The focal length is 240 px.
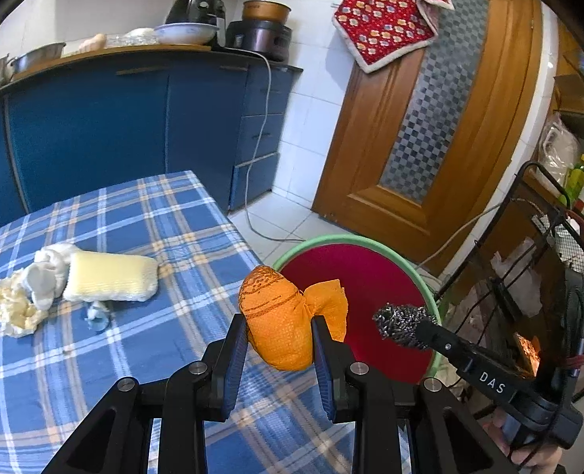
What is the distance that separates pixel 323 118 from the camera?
116.9 cm

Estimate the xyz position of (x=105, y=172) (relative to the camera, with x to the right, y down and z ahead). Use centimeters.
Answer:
(-49.4, -18.8, 50.0)

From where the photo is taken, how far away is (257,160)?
119.7 cm

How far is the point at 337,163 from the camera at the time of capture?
1.189 m

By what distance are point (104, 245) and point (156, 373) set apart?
0.168 meters

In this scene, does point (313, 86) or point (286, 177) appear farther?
point (286, 177)

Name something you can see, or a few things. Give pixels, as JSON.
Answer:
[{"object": "knotted orange mesh cloth", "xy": [279, 320]}]

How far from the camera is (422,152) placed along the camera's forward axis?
3.264 ft

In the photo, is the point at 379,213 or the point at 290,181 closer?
the point at 379,213

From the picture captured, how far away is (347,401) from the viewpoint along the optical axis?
6.3cm

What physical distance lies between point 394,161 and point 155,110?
1.020 metres

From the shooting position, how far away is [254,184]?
1296 millimetres

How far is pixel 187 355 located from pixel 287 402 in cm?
8.3

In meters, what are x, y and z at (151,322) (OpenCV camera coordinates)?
(-0.117, 0.069, 0.169)

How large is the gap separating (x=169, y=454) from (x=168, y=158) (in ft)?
2.699

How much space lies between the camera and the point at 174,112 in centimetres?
62.2

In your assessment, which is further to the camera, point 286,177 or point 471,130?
point 286,177

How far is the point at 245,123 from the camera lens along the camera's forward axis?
0.973 meters
